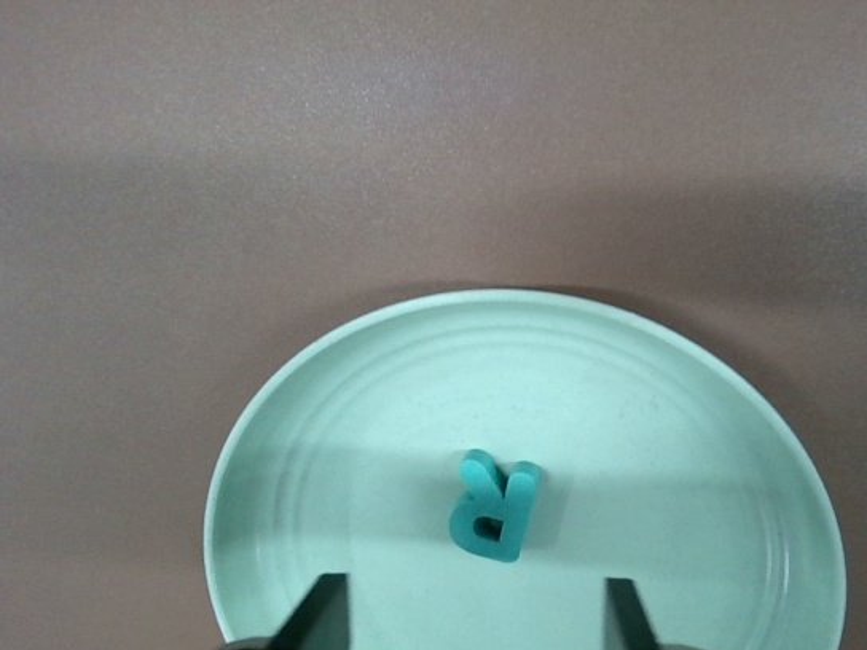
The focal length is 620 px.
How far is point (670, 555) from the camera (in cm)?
20.5
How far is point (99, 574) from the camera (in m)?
0.241
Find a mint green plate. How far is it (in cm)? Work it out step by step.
Position in the image: (681, 489)
Edges: (206, 527), (835, 527)
Apparent size = 835 − 206 = 629 px
Actual size ≈ 18.8 cm
Depth = focal length × actual size / apparent size = 620 × 18.8 / 629 = 18.5 cm
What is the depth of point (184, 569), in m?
0.236
